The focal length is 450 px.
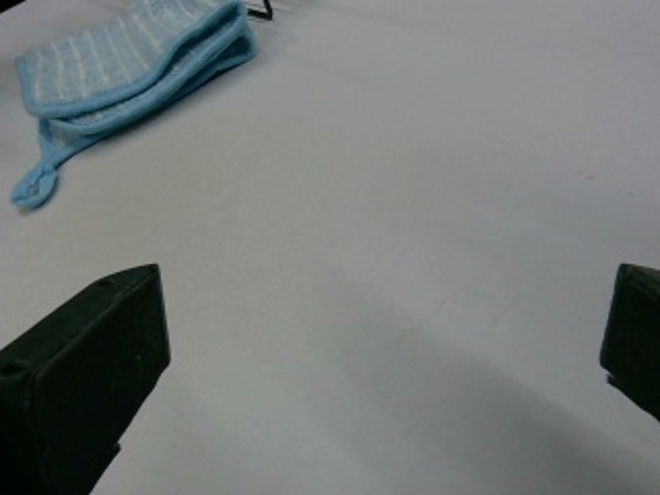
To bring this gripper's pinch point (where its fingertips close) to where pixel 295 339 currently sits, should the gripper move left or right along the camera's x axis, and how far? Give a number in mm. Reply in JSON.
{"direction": "left", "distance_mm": 24}

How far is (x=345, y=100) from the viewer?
247 millimetres

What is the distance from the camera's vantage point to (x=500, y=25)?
255mm

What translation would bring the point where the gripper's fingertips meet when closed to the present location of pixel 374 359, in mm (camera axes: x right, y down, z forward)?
(3, 29, 38)

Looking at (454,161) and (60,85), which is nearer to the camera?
(454,161)

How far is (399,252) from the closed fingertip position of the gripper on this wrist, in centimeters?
6.5

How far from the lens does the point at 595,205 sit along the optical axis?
0.166m

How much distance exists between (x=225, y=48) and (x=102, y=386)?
26.9 centimetres

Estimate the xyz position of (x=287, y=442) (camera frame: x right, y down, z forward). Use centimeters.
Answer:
(-1.3, 6.1, 14.0)

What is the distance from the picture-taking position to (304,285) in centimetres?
17.6

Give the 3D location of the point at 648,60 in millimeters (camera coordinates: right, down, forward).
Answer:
(151, -89, 207)

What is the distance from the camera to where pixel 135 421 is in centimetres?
15.7

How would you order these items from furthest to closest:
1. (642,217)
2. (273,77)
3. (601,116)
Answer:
(273,77)
(601,116)
(642,217)

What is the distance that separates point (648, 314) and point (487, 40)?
21.8 centimetres

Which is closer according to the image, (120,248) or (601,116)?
(601,116)

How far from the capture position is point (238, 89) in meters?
0.282

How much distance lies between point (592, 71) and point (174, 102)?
24.1cm

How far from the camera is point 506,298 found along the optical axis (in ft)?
0.498

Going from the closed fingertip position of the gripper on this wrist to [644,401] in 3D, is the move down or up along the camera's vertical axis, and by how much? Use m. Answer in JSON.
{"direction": "down", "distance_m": 0.020}

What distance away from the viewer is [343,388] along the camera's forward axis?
14.6cm

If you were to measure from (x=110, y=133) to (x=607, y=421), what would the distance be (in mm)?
294

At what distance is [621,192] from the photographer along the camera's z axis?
0.166 metres

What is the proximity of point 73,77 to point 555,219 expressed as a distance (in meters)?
0.306

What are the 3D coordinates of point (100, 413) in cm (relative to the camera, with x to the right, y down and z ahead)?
(-3.5, 2.5, 6.9)

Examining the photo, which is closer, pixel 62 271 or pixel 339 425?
pixel 339 425

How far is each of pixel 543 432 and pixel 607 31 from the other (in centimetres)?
21.2

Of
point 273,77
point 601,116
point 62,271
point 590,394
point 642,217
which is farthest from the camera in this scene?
point 273,77
